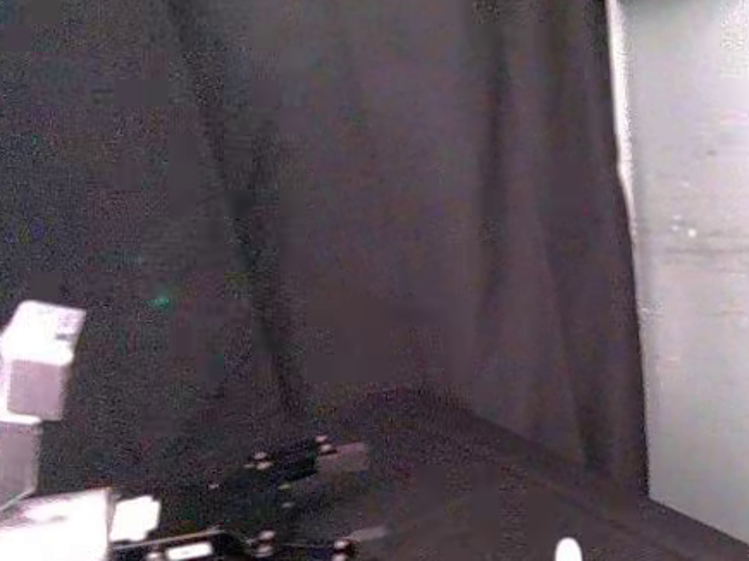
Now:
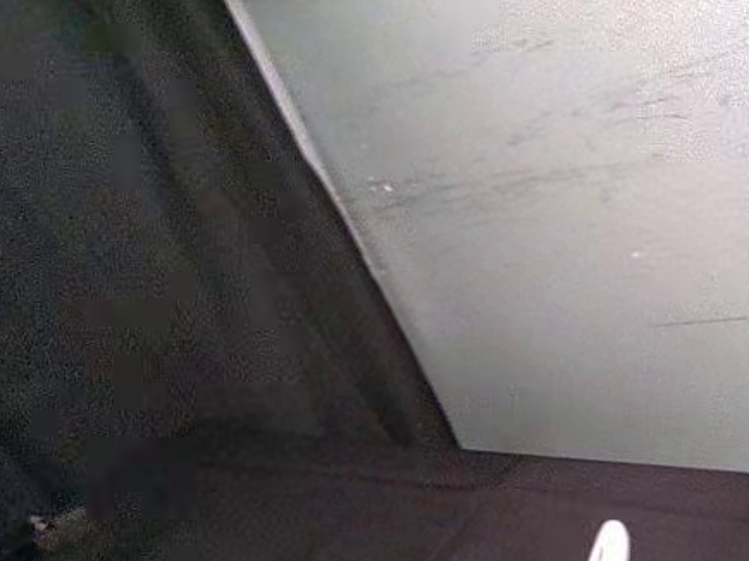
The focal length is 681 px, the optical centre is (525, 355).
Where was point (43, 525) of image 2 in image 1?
[327, 447]
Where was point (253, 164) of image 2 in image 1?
[573, 168]
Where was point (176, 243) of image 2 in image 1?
[477, 218]
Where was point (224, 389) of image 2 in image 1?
[461, 365]
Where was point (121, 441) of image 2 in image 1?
[360, 377]
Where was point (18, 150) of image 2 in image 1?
[388, 95]
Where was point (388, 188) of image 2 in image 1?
[691, 232]
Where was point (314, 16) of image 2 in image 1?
[691, 48]
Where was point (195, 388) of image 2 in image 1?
[437, 354]
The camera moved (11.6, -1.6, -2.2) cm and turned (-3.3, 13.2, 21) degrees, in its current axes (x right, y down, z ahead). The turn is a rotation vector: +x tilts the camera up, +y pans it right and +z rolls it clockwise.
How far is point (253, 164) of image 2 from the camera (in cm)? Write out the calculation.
Same point in image 1: (573, 168)
Lens distortion: small
Without the rotation = (573, 168) rotated by (3.3, -13.2, -21) degrees = (337, 145)
Shift in x = 337 - 253 = 84 px
Pixels from centre = 337 - 525 = -188 px
Depth = (focal length * move right - pixels from centre * move ahead) / shift = (681 * 11.6 - (-188) * (-2.2)) / 84 = (7899.6 - 413.6) / 84 = 7486 / 84 = 89.1 cm
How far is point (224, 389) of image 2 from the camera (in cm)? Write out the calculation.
Same point in image 1: (461, 365)
Lens distortion: small
Without the rotation = (461, 365) rotated by (3.3, -13.2, -21) degrees = (301, 379)
Shift in x = 301 - 224 = 77 px
Pixels from centre = 301 - 525 = -224 px
Depth = (focal length * move right - pixels from centre * move ahead) / shift = (681 * 11.6 - (-224) * (-2.2)) / 77 = (7899.6 - 492.8) / 77 = 7406.8 / 77 = 96.2 cm
